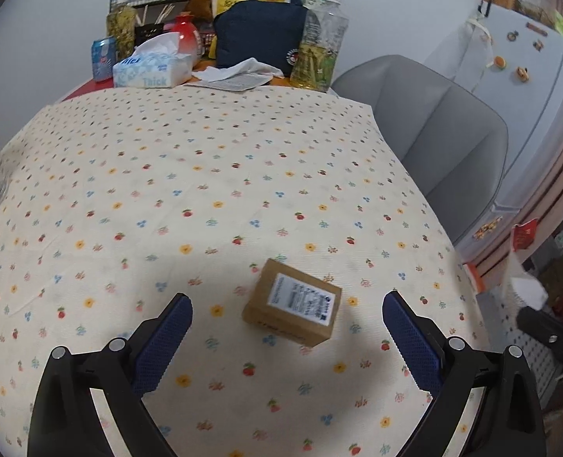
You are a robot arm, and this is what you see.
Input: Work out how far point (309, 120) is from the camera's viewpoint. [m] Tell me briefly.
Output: About 0.324 m from the camera.
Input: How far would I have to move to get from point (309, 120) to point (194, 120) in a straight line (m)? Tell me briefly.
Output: roughly 0.162 m
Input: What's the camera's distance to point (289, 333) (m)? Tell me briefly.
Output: Maybe 0.121 m.
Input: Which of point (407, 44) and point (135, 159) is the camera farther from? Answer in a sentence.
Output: Point (407, 44) is the more distant one.
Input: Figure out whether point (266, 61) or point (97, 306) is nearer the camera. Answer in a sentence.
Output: It's point (97, 306).
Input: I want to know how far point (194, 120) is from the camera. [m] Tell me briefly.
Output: Close to 0.271 m.
